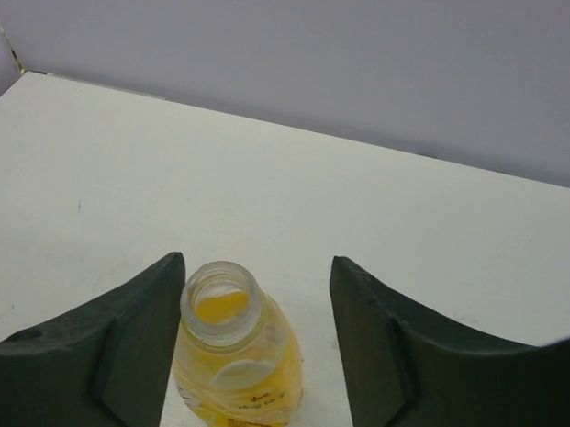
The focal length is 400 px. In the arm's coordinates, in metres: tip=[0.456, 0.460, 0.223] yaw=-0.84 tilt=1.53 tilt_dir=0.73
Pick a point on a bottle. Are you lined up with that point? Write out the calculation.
Bottle: pixel (237, 354)
Spot straight below the gripper: (252, 396)
Error right in the picture: about -0.006 m
Error up in the picture: about -0.025 m (as if seen from straight overhead; perspective puts the point's pixel above the landing spot)
Picture right, in the arm's axes = (cos(yaw), sin(yaw)) = (cos(-0.84), sin(-0.84)) = (0.667, -0.745)
Picture up, in the arm's axes = (-sin(yaw), cos(yaw)) = (0.745, 0.667)
Move = error right * picture right + error up * picture up = -0.006 * (0.667, -0.745) + (-0.025) * (0.745, 0.667) = (-0.023, -0.012) m
Goal = tip + move = (0.456, 0.460) + (-0.023, -0.012) = (0.433, 0.448) m
Length of the move = sqrt((-0.023)^2 + (-0.012)^2) = 0.026 m
Lined up (within 0.02 m)? 0.026 >= 0.02, so no
